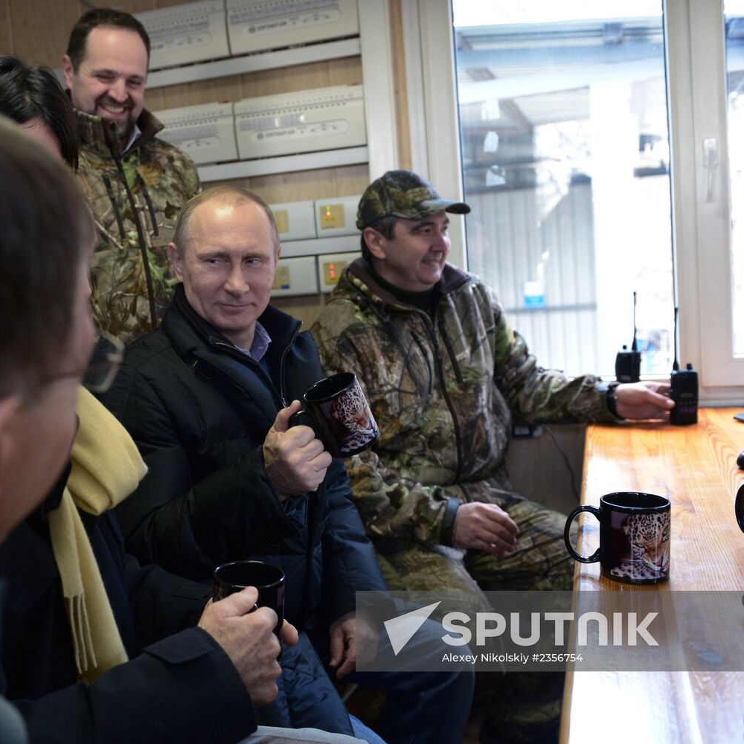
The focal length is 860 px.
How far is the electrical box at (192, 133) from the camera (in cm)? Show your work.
Edge pixels: (159, 134), (235, 134)
Physical span ≈ 26.8 cm
Span in pixels = 235 - 159 = 76 px
Depth = focal length * physical span / span in pixels = 860 * 26.8 / 76 = 303.3 cm
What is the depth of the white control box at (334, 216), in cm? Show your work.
Edge pixels: (315, 216), (356, 216)
Physical span ≈ 13.9 cm
Span in pixels = 356 - 315 = 41 px
Depth = focal length * physical span / span in pixels = 860 * 13.9 / 41 = 291.6 cm
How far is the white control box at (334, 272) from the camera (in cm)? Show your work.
Edge pixels: (318, 257), (357, 257)
Physical span ≈ 13.7 cm
Span in pixels = 357 - 318 = 39 px
Depth = focal length * physical span / span in pixels = 860 * 13.7 / 39 = 302.1 cm
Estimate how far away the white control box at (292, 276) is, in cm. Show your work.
Edge pixels: (271, 290), (319, 290)
Physical span ≈ 16.4 cm
Span in pixels = 319 - 271 = 48 px
Depth = focal length * physical span / span in pixels = 860 * 16.4 / 48 = 293.8 cm
